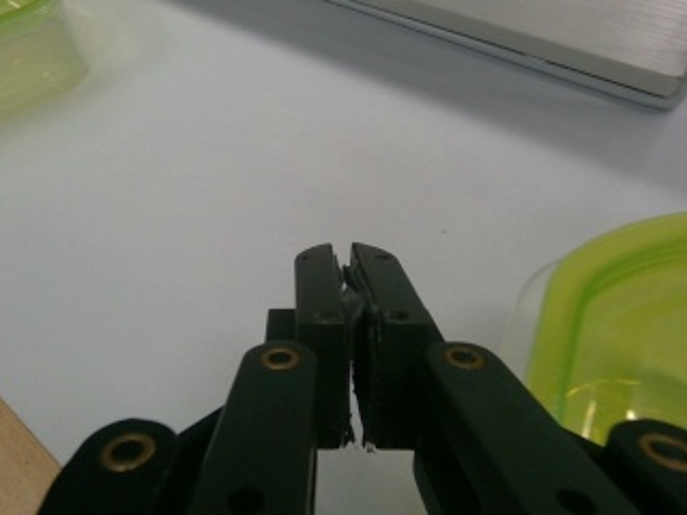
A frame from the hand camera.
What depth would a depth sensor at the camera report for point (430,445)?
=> Depth: 7.3 cm.
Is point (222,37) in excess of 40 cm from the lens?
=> No
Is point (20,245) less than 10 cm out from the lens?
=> No
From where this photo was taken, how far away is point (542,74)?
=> Estimated at 22.3 cm.
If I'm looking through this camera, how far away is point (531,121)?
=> Point (531,121) sits about 21.0 cm away.
